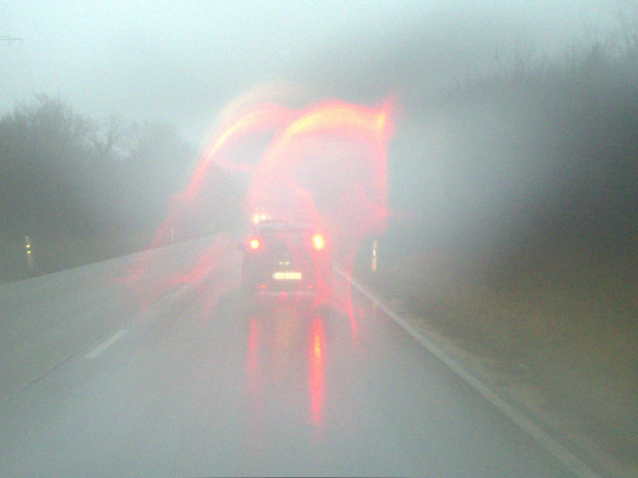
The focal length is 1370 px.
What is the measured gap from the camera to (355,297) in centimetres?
2383

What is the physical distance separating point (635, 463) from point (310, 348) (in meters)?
15.3

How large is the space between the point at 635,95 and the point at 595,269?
4374 mm

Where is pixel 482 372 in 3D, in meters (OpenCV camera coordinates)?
(1.67, 1.36, 13.99)

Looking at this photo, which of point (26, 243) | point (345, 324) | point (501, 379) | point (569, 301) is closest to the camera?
point (501, 379)

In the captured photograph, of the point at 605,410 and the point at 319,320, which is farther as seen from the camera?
the point at 319,320

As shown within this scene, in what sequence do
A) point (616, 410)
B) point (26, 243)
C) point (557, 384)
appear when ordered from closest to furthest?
point (616, 410)
point (557, 384)
point (26, 243)

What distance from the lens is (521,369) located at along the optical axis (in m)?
14.0

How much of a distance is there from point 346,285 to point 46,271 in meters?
14.4

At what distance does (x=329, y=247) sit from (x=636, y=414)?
13.8 m

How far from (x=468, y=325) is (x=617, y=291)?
9663 mm

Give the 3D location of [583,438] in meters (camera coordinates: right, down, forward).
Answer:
(1.87, 1.41, 9.72)

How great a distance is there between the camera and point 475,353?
15878 mm

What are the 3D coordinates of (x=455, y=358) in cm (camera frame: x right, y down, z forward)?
(148, 129, 1484)

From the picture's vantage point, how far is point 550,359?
1407cm

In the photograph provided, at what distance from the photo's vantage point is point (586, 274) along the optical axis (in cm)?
3023

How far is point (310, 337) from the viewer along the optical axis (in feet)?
78.5

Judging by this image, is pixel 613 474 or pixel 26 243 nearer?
pixel 613 474

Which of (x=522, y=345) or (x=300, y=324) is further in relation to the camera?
(x=300, y=324)

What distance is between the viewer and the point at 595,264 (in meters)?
30.1

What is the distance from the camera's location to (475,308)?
899 inches

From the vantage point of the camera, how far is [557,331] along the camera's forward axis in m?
18.2

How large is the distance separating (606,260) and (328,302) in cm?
873
